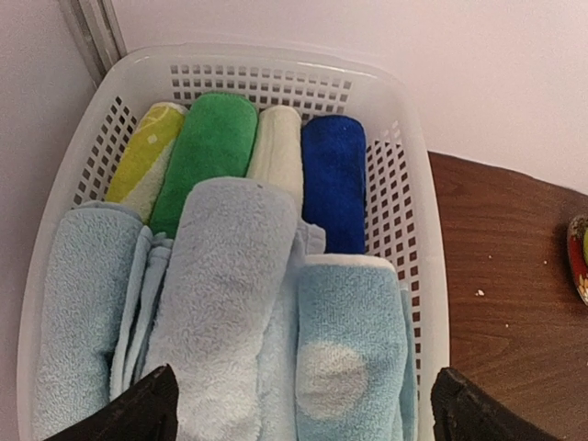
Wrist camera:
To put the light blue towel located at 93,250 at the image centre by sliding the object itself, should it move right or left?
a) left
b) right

b)

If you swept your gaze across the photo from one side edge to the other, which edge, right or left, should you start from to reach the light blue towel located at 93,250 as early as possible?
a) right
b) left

b)

